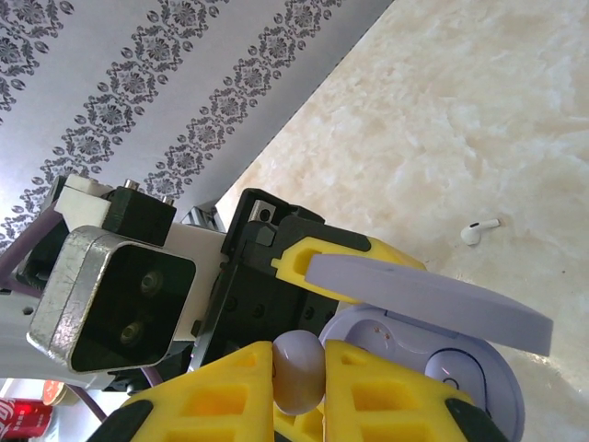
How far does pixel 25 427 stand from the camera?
0.665m

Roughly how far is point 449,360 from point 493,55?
402 millimetres

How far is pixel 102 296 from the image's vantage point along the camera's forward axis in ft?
0.347

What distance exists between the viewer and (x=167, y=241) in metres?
0.143

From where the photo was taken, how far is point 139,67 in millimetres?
507

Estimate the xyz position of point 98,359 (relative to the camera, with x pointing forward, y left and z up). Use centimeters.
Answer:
(10.9, 6.0, -4.1)

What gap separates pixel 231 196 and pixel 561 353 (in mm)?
482

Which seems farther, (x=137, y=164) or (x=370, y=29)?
(x=137, y=164)

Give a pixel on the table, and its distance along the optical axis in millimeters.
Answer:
(479, 110), 370 millimeters

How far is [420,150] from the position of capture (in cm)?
39.8

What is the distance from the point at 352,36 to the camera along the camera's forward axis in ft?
1.970

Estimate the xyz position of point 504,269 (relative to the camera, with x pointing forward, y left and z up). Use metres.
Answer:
(0.296, -0.173, -0.037)

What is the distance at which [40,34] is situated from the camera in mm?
444

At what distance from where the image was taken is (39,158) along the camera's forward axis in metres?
0.525

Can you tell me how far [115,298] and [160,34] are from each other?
0.495 m

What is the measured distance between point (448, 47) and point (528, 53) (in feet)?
0.316

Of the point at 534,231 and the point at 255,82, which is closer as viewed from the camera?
the point at 534,231

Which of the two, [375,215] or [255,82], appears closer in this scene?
[375,215]
